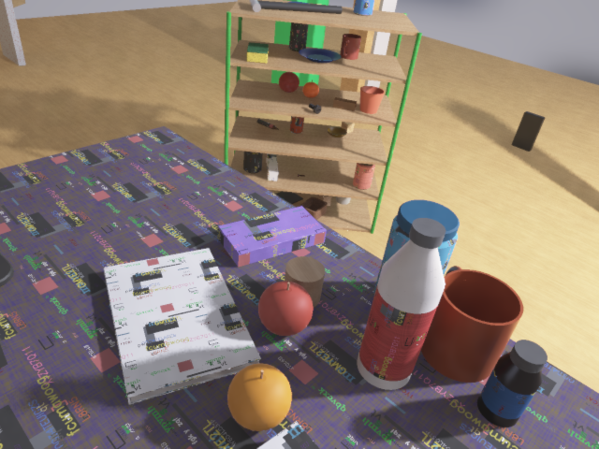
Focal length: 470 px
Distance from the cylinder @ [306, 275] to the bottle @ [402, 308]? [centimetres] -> 16.4
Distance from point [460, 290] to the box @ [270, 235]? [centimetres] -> 26.8
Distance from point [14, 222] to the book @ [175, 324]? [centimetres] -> 33.0
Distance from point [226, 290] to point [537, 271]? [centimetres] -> 163.0
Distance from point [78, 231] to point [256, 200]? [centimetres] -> 28.2
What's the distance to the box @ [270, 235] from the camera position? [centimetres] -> 68.5
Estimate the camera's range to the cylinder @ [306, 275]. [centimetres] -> 58.6
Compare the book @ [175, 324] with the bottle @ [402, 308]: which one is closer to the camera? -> bottle
